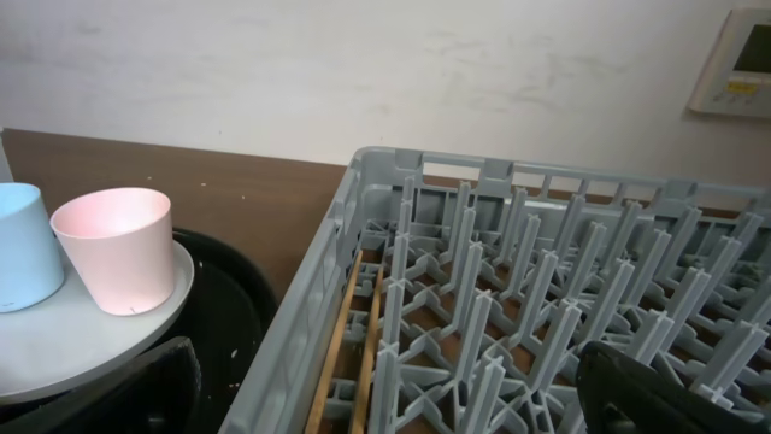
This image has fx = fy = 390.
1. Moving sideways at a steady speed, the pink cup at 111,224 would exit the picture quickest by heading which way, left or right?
left
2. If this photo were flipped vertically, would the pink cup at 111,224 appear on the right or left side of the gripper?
left
